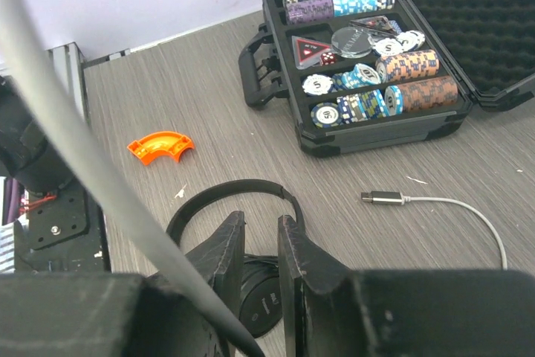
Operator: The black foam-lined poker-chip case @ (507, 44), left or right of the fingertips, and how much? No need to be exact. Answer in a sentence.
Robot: The arm's lateral step to align the jaws with the black foam-lined poker-chip case is 12 inches to the right.
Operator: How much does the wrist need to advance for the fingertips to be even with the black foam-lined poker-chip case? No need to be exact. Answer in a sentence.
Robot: The remaining forward travel before the fingers are even with the black foam-lined poker-chip case is 12 inches.
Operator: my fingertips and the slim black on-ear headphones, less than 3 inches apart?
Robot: No.
